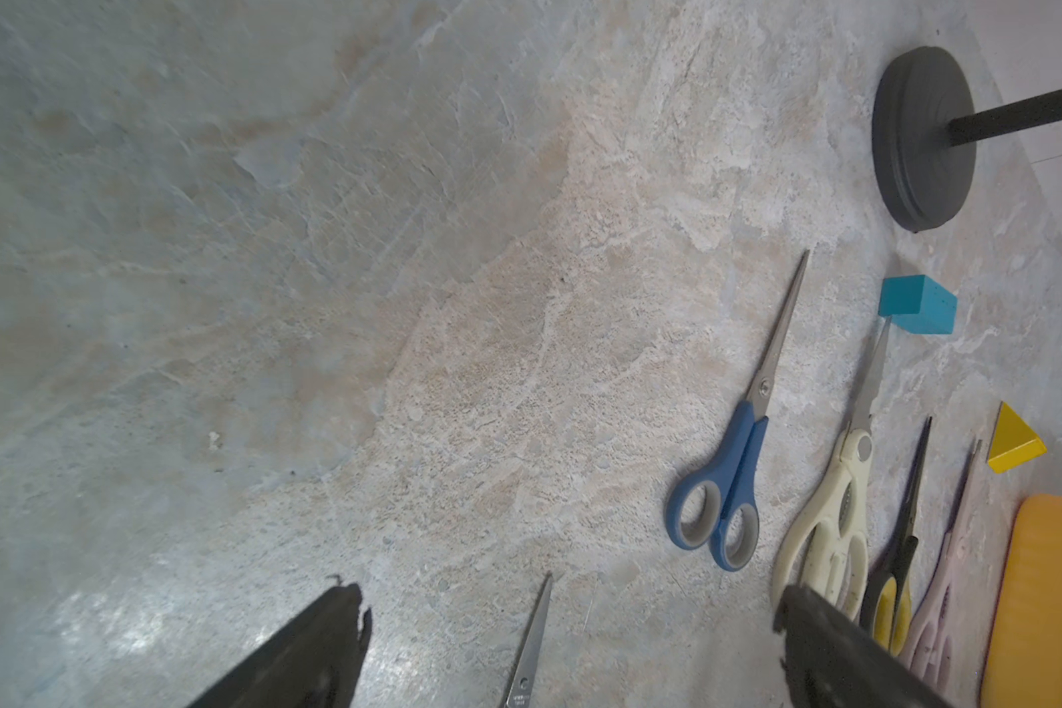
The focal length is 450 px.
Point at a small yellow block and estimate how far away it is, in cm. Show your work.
Location: (1016, 442)
Opposite edges: (988, 461), (1026, 424)
Apparent size = sqrt((1026 - 988)^2 + (461 - 424)^2) = 53 px
Physical size: about 4.5 cm
Depth = focal length * physical size / apparent size = 450 * 4.5 / 53 = 38.2 cm
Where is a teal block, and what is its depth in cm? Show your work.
Location: (918, 303)
Opposite edges: (880, 298), (956, 309)
Apparent size = sqrt((956 - 880)^2 + (309 - 298)^2) = 77 px
Physical size: about 5.1 cm
Depth = focal length * physical size / apparent size = 450 * 5.1 / 77 = 29.8 cm
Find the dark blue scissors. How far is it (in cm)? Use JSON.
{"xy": [727, 478], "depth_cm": 22.5}
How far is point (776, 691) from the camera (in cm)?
26.8
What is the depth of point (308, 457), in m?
0.143
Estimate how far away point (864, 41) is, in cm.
28.1
